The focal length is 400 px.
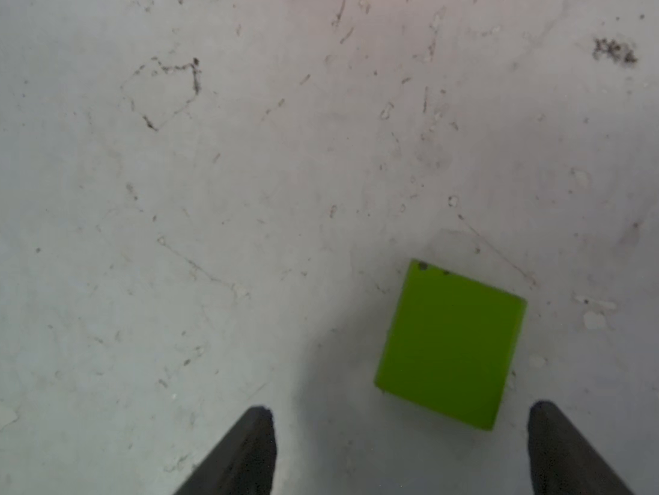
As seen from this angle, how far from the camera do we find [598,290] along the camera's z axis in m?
0.101

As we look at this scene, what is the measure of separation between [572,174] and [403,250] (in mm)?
52

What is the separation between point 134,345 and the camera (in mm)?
132

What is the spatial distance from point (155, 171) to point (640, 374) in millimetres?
147

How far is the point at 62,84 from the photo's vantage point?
0.139 meters

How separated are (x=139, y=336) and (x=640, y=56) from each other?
0.536ft

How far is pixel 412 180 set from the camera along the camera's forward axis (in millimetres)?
113

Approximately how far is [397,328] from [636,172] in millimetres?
77

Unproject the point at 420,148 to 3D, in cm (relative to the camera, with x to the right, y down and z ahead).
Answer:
(2.7, -2.7, 11.3)

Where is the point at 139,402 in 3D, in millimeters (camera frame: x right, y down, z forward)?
(-51, 39, 131)

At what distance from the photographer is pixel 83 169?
13.7 centimetres

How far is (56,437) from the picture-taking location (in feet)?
0.447

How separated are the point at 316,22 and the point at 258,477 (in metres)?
0.113

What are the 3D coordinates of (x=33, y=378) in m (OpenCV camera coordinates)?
(-0.083, 0.034, 0.138)

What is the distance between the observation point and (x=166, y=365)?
129 millimetres

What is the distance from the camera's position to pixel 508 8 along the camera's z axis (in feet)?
0.350

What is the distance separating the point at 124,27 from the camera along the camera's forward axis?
0.443 feet

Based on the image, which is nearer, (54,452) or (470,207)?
(470,207)

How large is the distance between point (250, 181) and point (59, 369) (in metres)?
0.074

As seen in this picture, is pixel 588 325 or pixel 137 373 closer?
pixel 588 325

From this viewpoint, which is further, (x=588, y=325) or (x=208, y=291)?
(x=208, y=291)
